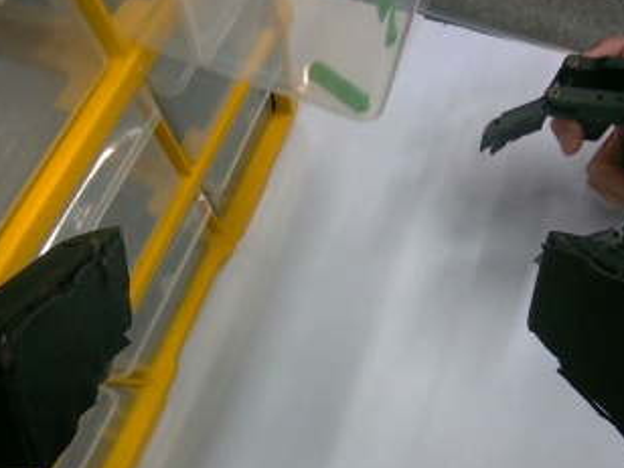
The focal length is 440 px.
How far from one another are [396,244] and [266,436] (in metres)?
0.179

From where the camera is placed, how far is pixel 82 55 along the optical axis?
14.7 centimetres

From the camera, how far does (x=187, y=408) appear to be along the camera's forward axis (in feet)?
1.050

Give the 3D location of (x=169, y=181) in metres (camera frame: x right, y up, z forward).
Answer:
(-0.078, 0.029, 0.236)

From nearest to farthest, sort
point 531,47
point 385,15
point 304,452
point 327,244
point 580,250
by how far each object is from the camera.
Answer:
1. point 580,250
2. point 385,15
3. point 304,452
4. point 327,244
5. point 531,47

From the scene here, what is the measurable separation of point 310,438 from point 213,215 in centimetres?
17.4

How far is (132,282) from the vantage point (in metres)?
0.232

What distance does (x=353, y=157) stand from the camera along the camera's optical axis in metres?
0.394

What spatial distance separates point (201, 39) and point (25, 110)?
0.061 metres

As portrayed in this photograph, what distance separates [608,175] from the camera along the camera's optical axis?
30.6 cm

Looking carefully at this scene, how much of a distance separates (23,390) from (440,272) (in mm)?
333

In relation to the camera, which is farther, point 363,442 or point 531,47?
point 531,47

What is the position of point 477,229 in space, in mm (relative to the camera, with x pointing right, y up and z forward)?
(137, 3, 372)

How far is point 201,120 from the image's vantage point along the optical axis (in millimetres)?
245

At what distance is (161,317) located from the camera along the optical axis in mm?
294

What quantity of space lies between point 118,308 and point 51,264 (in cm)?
1.6

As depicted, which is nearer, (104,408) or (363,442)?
(104,408)

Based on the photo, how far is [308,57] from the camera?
0.137 meters

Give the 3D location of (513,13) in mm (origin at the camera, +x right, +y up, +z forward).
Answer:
(569, 625, 1265)

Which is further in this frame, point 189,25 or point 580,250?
point 189,25

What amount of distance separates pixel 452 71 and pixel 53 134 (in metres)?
0.377

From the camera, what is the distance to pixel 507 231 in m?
0.372

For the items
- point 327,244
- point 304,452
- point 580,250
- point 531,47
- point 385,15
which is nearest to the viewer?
point 580,250
